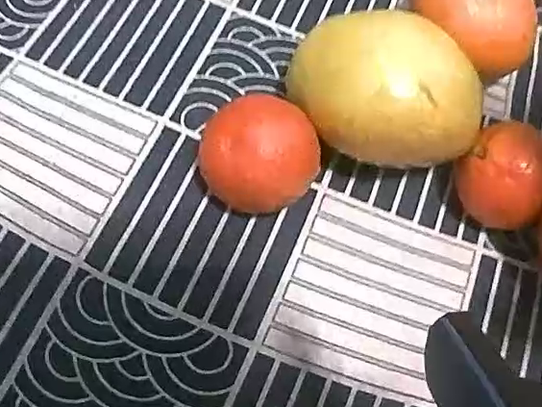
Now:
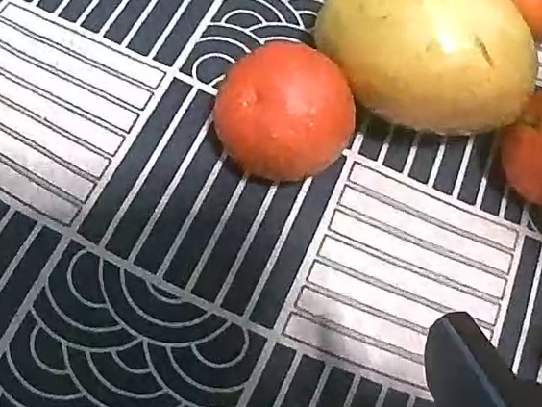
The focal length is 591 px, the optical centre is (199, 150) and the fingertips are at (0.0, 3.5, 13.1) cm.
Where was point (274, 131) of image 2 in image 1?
[249, 172]
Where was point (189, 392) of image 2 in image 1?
[182, 395]
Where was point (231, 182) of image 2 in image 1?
[215, 215]
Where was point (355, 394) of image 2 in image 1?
[327, 396]
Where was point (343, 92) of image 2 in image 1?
[309, 136]
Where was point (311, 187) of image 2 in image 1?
[286, 217]
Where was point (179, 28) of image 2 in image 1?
[168, 81]
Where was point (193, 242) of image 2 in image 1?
[184, 268]
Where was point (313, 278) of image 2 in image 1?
[289, 296]
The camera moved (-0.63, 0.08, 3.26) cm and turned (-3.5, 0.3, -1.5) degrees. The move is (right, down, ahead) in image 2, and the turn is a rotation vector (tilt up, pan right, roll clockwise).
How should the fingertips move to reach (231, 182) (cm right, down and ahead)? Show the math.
In image 1: (215, 215)
Lens distortion: small
With the camera's turn undone = (215, 215) rotated by (3.5, -0.3, 1.5) degrees = (211, 179)
Shift in x = 211 - 231 = -20 px
Pixels from centre = 211 - 199 = 12 px
Depth = (focal length × move right - pixels from centre × move ahead) / shift = (591 × (-0.63) - 12 × 3.26) / (-20) = (-372.33 - 39.12) / (-20) = -411.45 / (-20) = 20.6 cm
Right of the camera = (x - centre x) × depth / focal length = (231 - 199) × 20.6 / 591 = 1.1 cm
Down from the camera = (y - centre y) × depth / focal length = (182 - 150) × 20.6 / 591 = 1.1 cm
Offset = (right, down, depth) - fingertips = (1.1, 1.1, 20.6) - (0.0, 3.5, 13.1) = (1.1, -2.4, 7.5) cm
Between the fingers? no
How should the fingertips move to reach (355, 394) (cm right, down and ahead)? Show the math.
In image 1: (327, 396)
Lens distortion: too large to triangulate
Estimated depth ≈ 17.3 cm
Right of the camera ≈ 5.0 cm
Down from the camera ≈ 7.8 cm
Offset = (right, down, depth) - fingertips = (5.0, 7.8, 17.3) - (0.0, 3.5, 13.1) = (5.0, 4.3, 4.2) cm
Between the fingers? no
